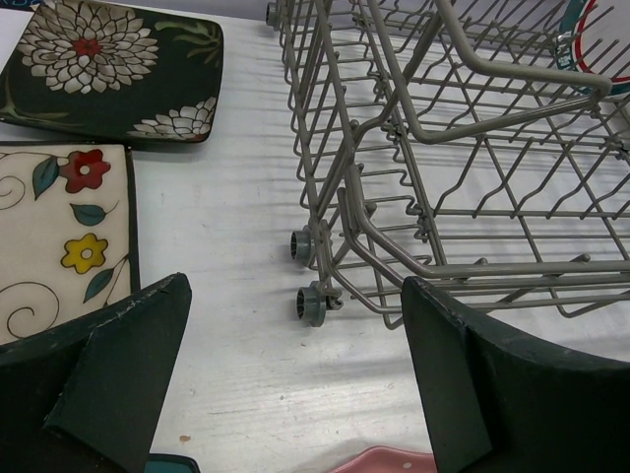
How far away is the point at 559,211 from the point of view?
1.410ft

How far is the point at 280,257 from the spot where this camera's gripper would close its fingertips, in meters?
0.194

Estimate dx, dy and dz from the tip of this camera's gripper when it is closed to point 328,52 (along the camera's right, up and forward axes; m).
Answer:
(0.018, 0.135, 0.093)

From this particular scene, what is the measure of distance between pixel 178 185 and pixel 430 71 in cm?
35.6

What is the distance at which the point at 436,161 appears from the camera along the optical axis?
0.431 m

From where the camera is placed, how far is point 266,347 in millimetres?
300

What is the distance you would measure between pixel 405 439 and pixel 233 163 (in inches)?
11.26

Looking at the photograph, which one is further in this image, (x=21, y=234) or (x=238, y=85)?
(x=238, y=85)

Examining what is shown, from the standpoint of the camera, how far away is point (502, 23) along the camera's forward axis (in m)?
0.555

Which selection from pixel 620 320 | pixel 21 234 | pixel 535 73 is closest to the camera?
pixel 535 73

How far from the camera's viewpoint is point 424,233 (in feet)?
1.146

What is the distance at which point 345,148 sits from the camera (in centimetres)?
21.3

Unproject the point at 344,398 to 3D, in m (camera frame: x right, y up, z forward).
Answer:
(0.028, -0.121, 0.294)

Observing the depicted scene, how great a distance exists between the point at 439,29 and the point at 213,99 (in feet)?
0.957

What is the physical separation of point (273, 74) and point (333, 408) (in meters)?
0.372

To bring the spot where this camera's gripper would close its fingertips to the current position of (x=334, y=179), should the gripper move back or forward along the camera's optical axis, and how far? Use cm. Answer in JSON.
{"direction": "forward", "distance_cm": 8.3}

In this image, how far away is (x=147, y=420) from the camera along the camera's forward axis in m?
0.112

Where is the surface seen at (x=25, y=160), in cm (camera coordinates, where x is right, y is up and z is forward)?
(-23.9, 6.8, 32.3)

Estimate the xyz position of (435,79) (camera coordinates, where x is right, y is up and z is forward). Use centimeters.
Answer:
(16.5, 20.7, 49.4)

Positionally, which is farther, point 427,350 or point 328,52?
point 328,52

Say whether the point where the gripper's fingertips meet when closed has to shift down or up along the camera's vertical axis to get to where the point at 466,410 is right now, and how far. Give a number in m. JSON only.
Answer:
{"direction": "down", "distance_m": 0.022}

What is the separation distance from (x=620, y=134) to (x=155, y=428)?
63.3cm

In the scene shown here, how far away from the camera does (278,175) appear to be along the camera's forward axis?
0.387 m

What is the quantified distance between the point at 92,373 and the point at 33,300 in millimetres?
244

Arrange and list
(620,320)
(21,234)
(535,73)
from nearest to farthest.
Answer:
(535,73) < (21,234) < (620,320)

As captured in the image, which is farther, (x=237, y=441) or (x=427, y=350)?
(x=237, y=441)

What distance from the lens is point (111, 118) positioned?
0.368 meters
